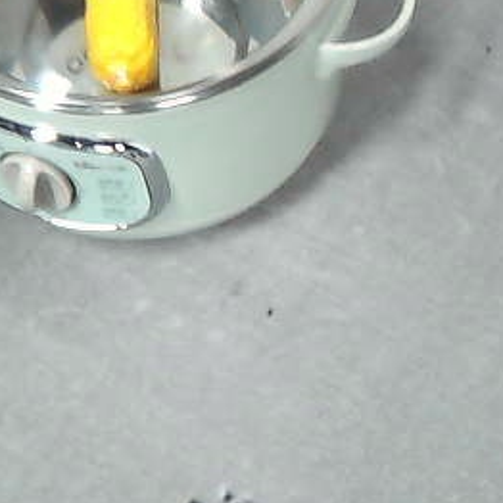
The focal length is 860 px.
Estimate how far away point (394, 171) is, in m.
0.53
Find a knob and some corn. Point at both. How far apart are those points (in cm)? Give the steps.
Knob: at (39, 185), depth ≈ 42.7 cm
Corn: at (123, 41), depth ≈ 46.6 cm
Gap across the image ≈ 9.3 cm
Depth gap = 46.6 - 42.7 = 3.9 cm
Total distance = sqrt(gap across the image^2 + depth gap^2) = sqrt(9.3^2 + 3.9^2) = 10.1 cm
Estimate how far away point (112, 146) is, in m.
0.40
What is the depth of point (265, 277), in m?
0.51
